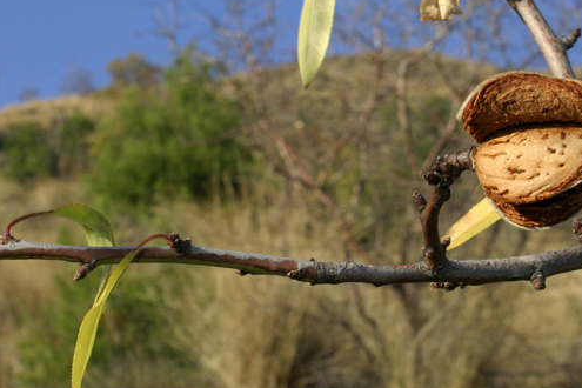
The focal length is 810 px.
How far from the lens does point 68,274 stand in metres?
4.88

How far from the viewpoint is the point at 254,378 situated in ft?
12.7

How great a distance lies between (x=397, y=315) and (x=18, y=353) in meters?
2.42

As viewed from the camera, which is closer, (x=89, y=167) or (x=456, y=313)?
(x=456, y=313)

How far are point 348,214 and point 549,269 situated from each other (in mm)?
3195

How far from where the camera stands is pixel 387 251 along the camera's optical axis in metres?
3.61

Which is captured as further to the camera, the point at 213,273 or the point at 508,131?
the point at 213,273

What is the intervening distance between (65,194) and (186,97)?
15.8 feet

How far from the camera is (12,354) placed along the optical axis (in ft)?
15.7

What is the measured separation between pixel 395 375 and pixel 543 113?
3.12m

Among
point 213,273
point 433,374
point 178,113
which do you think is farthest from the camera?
point 178,113

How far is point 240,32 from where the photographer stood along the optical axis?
11.9 feet

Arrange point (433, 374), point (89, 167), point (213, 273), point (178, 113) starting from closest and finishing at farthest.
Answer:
point (433, 374) < point (213, 273) < point (178, 113) < point (89, 167)

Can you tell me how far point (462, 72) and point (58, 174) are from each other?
11154 millimetres

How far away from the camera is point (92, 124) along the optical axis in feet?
55.5

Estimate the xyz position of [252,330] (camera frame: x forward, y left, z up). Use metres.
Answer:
(3.84, 0.18, -0.63)

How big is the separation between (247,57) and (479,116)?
3224 millimetres

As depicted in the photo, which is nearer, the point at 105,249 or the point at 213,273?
the point at 105,249

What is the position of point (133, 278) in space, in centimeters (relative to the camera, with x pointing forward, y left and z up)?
(469, 88, -47)

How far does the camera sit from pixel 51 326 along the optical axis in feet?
16.0

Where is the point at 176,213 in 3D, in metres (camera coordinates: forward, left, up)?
(4.80, 0.66, -0.11)

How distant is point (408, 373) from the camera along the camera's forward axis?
337 centimetres

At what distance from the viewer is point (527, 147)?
0.46 meters
